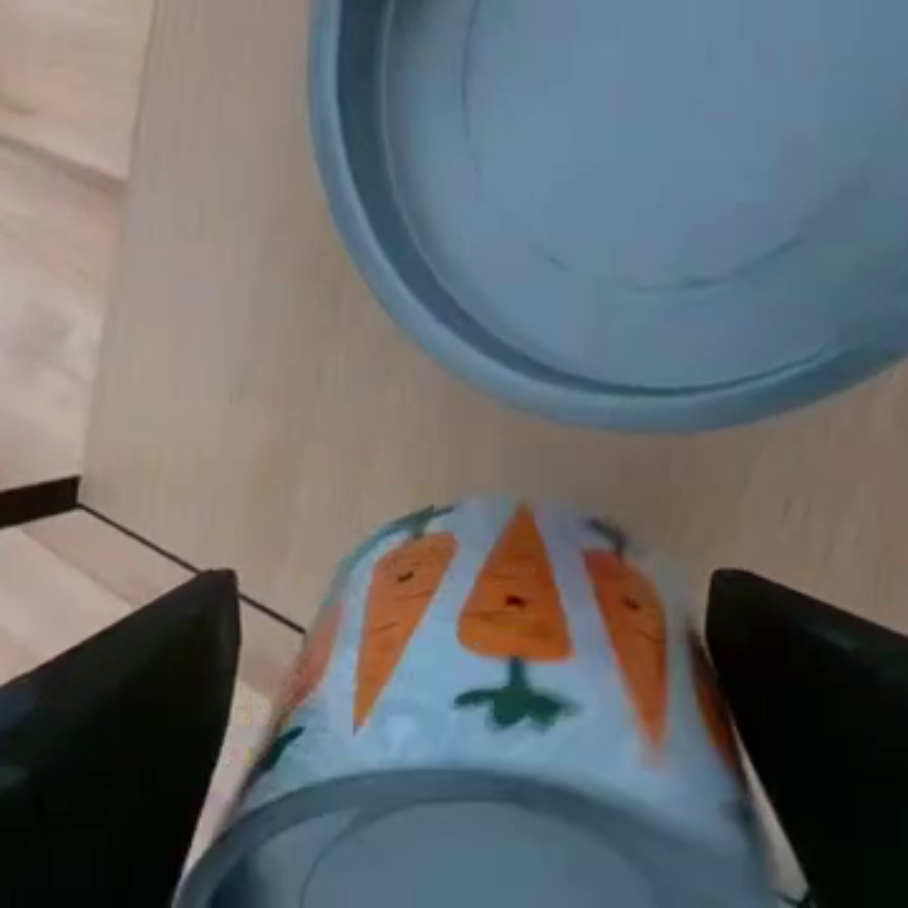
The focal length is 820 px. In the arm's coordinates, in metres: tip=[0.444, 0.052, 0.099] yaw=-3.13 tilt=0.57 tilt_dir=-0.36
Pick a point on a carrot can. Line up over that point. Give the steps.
Carrot can: pixel (488, 682)
Spot straight below the gripper: (487, 598)
Offset right in the image ≈ 0.015 m
Offset up in the image ≈ 0.004 m
Image right, in the arm's axes = (cos(yaw), sin(yaw)) = (cos(-3.13), sin(-3.13)) = (-1.000, -0.012)
Image up, in the arm's axes = (-sin(yaw), cos(yaw)) = (0.012, -1.000)
Move = offset right × image right + offset up × image up = 0.015 × (-1.000, -0.012) + 0.004 × (0.012, -1.000) = (-0.015, -0.004) m
Goal = tip + move = (0.444, 0.052) + (-0.015, -0.004) = (0.429, 0.048) m
Length of the move = √((-0.015)² + (-0.004)²) = 0.016 m
Lined up already (within 0.02 m)? 0.016 < 0.02, so yes
